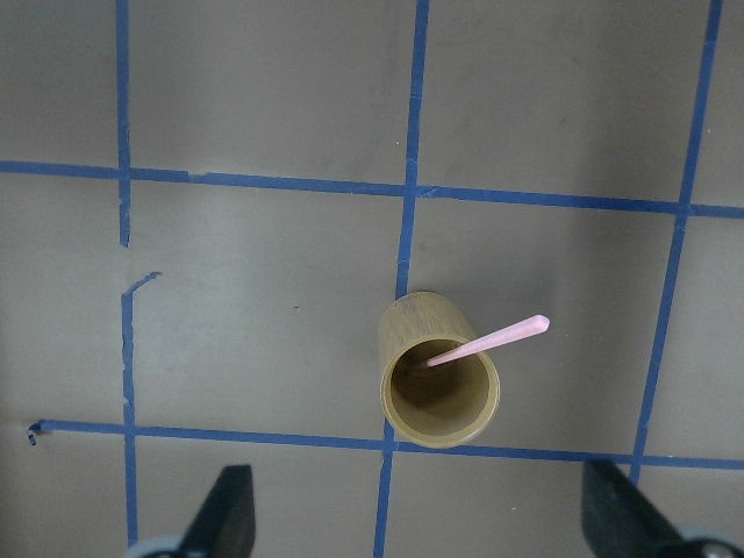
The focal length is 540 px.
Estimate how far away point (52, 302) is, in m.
0.49
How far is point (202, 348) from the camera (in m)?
0.49
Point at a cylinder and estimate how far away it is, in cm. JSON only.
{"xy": [440, 406], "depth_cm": 42.9}
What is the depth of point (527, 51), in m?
0.44
